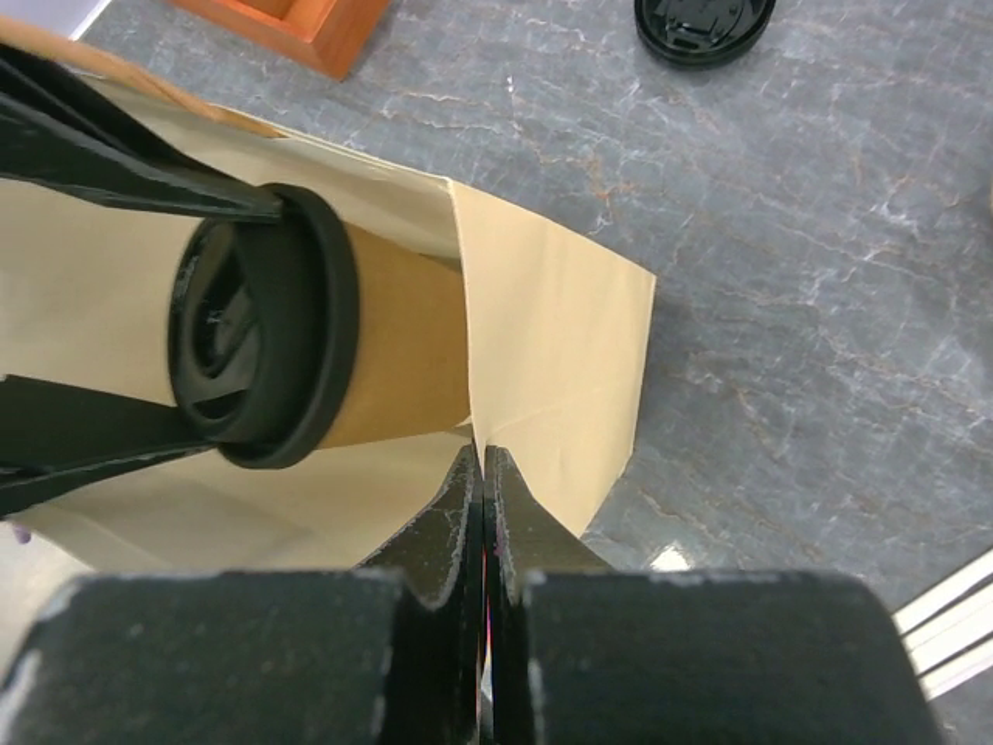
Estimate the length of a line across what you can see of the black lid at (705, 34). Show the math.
Physical size ≈ 7.7 cm
Edges: (640, 34), (761, 34)
Size in pixels = 761 − 640 = 121 px
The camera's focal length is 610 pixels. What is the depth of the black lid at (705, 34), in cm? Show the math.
Distance = focal length × physical size / size in pixels = 610 × 7.7 / 121 = 38.8 cm
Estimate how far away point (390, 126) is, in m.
0.470
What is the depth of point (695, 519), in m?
0.380
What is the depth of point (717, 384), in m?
0.389
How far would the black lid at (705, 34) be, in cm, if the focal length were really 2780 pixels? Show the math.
Distance = focal length × physical size / size in pixels = 2780 × 7.7 / 121 = 176.9 cm
